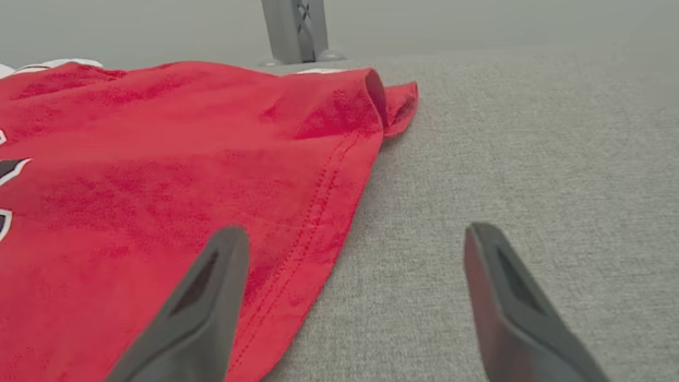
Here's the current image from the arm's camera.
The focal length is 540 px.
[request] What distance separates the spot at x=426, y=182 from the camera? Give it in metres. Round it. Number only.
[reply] 0.24
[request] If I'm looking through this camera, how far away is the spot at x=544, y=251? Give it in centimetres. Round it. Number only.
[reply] 20
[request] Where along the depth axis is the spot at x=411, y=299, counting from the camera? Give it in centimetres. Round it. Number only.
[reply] 19
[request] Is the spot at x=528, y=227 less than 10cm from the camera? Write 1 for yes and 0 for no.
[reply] 0
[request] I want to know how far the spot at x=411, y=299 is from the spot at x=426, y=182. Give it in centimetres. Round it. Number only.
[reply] 7
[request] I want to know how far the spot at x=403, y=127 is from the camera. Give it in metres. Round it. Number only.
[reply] 0.28
